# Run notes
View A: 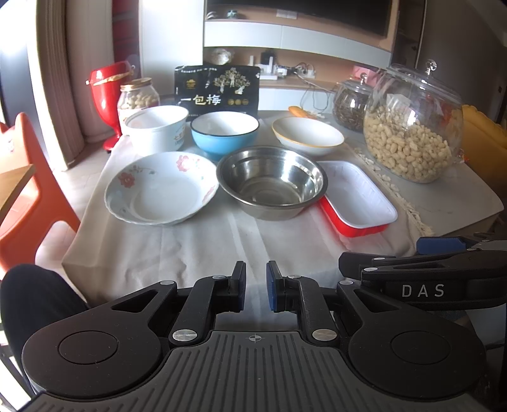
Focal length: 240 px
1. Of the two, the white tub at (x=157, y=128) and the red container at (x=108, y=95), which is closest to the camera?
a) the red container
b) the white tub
b
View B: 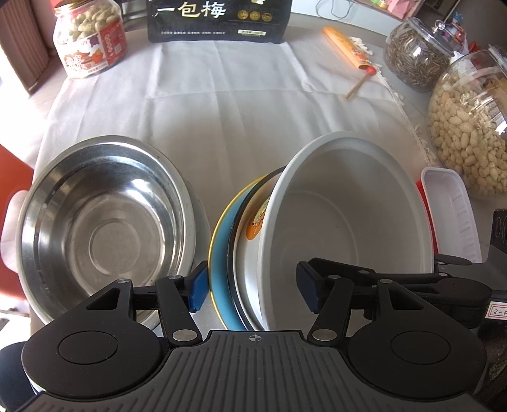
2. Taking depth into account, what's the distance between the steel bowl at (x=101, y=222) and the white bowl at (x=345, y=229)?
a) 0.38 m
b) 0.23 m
b
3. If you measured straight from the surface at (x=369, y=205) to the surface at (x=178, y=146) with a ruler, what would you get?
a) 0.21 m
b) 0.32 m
a
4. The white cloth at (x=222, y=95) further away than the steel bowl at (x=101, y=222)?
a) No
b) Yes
b
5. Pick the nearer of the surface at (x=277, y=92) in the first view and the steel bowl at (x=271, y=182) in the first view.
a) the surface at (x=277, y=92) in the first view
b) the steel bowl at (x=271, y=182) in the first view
b
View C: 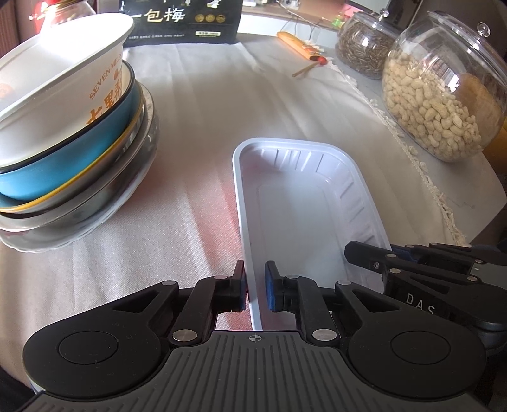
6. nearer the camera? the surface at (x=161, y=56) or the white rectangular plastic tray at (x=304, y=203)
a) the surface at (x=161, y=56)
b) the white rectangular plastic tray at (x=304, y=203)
b
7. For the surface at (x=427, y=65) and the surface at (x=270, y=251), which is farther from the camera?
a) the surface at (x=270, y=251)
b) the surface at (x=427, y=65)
b
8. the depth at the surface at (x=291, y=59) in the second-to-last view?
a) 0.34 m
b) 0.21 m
a
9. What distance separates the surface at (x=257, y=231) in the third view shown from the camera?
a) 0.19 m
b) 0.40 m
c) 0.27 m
a
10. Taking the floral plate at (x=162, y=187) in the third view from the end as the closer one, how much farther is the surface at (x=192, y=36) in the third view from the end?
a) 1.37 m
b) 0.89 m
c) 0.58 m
b
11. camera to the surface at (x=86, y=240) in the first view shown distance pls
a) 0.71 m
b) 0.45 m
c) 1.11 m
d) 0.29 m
d
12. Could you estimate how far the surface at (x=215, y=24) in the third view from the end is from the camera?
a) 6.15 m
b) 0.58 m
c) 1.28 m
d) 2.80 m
c
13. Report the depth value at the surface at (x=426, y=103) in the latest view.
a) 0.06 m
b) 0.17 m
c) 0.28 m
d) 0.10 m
c
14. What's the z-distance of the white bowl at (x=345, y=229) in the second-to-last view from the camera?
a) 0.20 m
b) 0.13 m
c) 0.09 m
a
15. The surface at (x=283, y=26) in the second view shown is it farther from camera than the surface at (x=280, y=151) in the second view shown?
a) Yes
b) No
a
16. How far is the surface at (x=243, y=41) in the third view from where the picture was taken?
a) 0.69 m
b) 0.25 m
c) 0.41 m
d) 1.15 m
c
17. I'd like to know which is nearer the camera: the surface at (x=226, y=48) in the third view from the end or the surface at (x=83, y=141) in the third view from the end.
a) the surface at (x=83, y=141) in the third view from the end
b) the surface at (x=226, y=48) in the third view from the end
a
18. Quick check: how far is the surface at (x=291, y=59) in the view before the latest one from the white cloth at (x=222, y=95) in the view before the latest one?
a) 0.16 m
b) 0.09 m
a
